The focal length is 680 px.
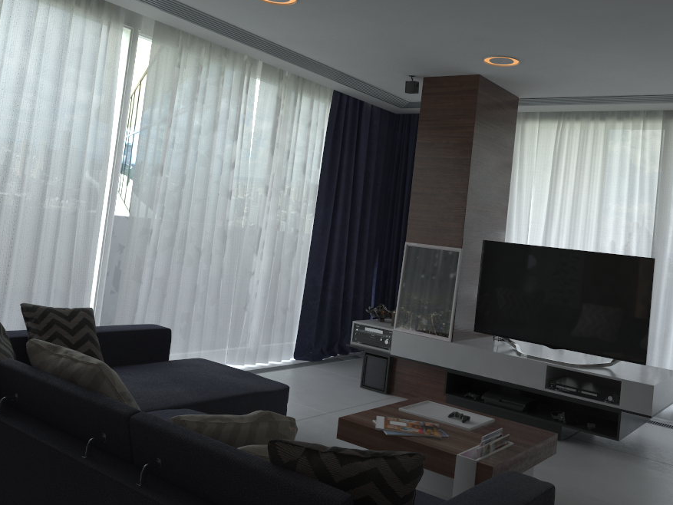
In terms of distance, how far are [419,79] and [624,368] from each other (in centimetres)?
269

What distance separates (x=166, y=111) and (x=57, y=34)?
0.91m

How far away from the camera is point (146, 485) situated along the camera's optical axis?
2.04 metres

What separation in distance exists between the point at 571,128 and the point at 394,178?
1.89m

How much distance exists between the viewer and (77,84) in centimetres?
433

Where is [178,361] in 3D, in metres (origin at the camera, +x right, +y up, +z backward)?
(-0.98, -0.67, -4.31)

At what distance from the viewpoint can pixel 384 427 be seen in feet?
10.6

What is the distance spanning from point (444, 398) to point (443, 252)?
42.8 inches

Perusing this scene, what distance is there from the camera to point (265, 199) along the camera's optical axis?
573cm

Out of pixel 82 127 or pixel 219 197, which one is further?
pixel 219 197

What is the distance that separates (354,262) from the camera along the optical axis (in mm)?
6860

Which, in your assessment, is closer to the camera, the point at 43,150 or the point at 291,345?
the point at 43,150

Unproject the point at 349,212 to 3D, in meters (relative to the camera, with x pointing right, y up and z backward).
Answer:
(0.13, 0.40, -6.70)

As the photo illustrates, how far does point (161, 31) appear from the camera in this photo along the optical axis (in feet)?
15.6

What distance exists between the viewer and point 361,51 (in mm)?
4822

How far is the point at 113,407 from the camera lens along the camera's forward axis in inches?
87.1

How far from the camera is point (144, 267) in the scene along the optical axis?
4840 millimetres

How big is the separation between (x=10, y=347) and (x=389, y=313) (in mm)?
3272

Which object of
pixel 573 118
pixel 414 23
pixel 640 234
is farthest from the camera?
pixel 573 118

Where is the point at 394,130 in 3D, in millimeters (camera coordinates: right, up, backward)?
(621, 1311, -7223)

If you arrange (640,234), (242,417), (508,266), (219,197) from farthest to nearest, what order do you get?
(640,234) > (219,197) > (508,266) > (242,417)

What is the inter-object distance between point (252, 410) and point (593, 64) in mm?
3151

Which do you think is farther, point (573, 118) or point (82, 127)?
point (573, 118)
